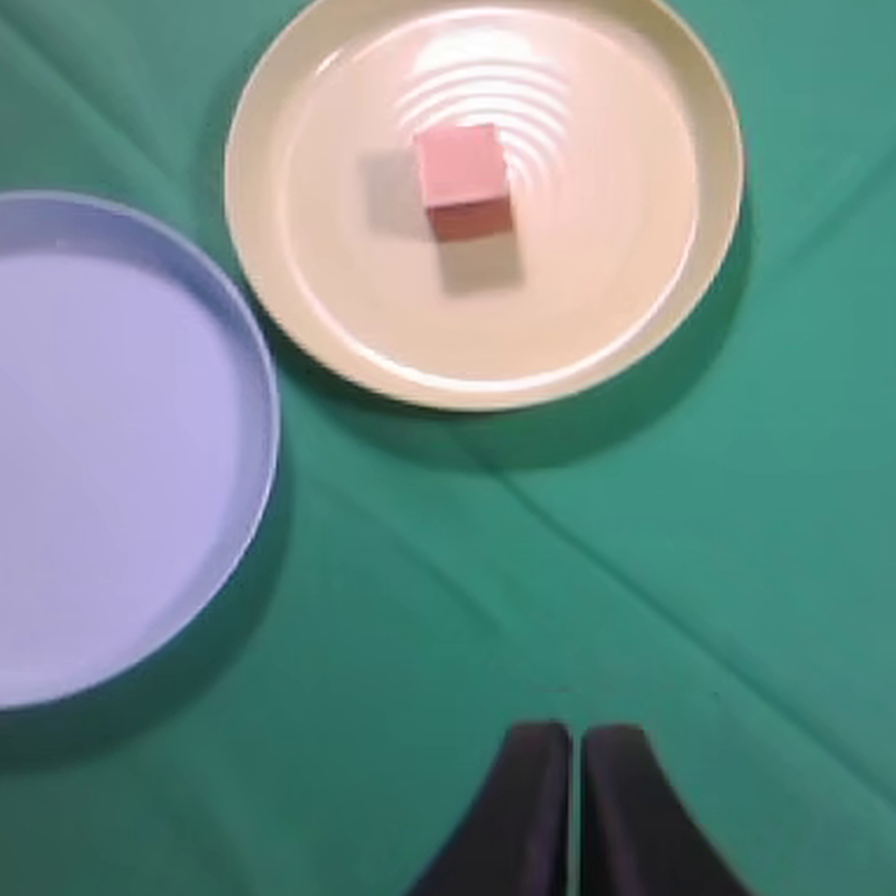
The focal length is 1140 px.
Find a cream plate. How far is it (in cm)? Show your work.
Position in the image: (651, 251)
Endpoints: (225, 177), (742, 177)
Span in pixels = 742 - 225 = 517 px
Actual span ≈ 18.7 cm
Distance = focal length × actual span / span in pixels = 1140 × 18.7 / 517 = 41.2 cm
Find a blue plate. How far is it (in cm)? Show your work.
Position in the image: (33, 445)
Endpoints: (50, 193), (50, 700)
Span in pixels = 700 - 193 = 507 px
Actual span ≈ 18.3 cm
Distance = focal length × actual span / span in pixels = 1140 × 18.3 / 507 = 41.1 cm
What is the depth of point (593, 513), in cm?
40.4
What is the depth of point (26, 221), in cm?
42.4
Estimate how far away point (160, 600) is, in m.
0.40
